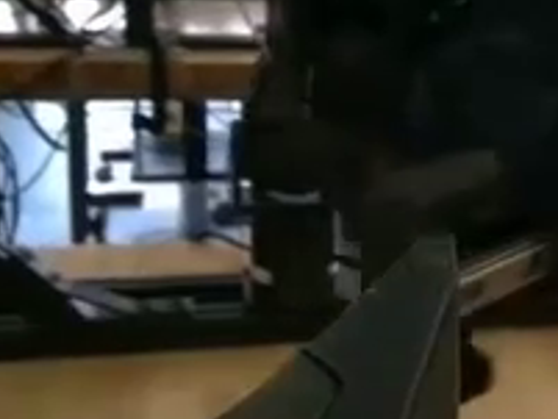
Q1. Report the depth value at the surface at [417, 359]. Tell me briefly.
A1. Estimated at 0.074m.

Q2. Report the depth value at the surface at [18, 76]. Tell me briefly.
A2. Estimated at 1.501m.

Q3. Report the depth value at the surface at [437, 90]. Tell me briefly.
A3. Estimated at 0.266m.

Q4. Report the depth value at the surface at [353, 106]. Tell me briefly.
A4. Estimated at 0.296m.

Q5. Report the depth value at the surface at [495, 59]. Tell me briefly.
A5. Estimated at 0.249m.

